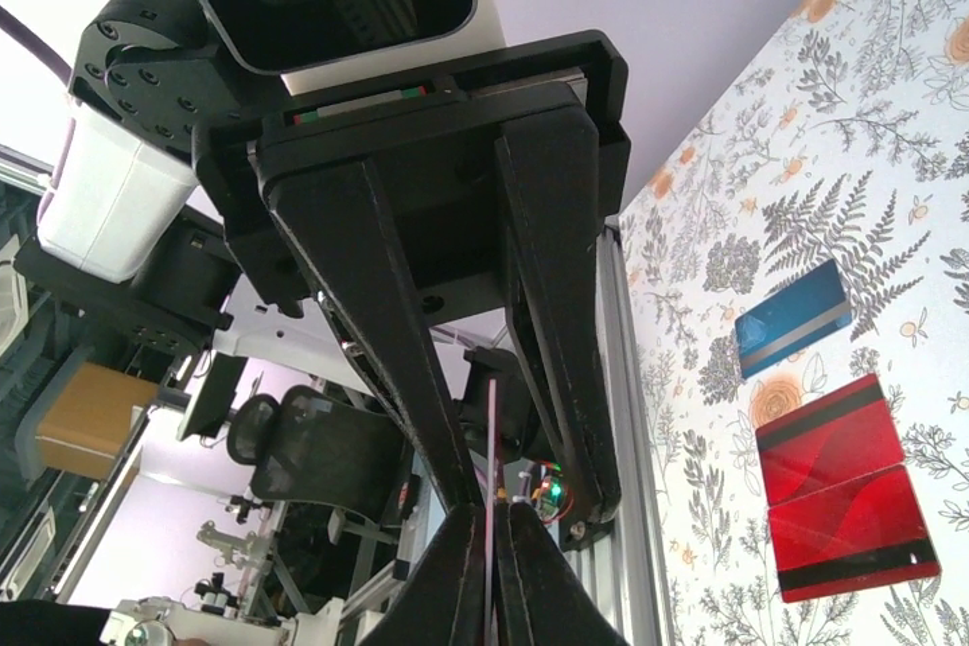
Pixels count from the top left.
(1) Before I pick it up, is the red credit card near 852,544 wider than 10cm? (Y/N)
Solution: N
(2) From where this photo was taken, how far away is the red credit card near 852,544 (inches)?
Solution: ~11.6in
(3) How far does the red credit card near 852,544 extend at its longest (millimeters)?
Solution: ~81mm
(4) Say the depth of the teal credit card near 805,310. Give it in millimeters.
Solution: ~379mm
